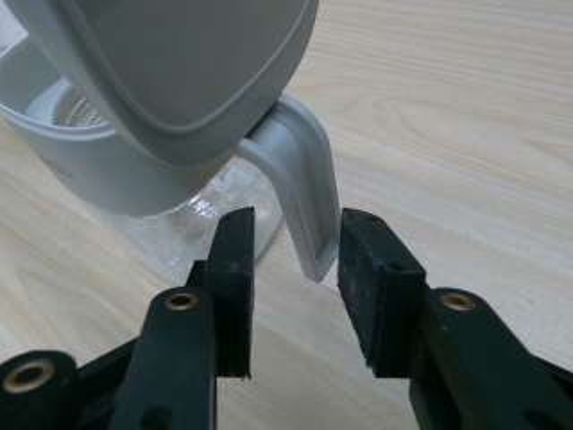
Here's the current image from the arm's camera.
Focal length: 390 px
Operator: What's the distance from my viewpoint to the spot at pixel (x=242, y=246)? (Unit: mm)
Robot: 84 mm
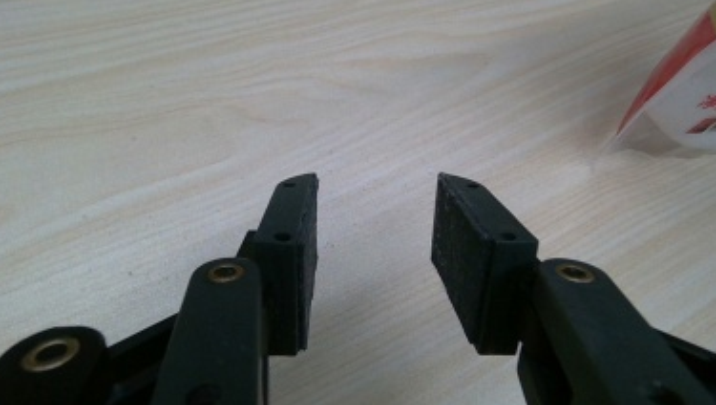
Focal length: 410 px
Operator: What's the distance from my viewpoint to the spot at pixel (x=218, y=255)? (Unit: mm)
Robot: 131 mm
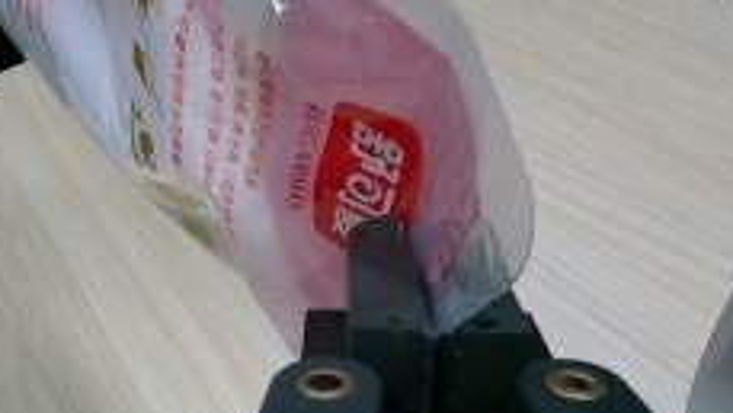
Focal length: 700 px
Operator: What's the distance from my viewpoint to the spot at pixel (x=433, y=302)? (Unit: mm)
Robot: 93 mm
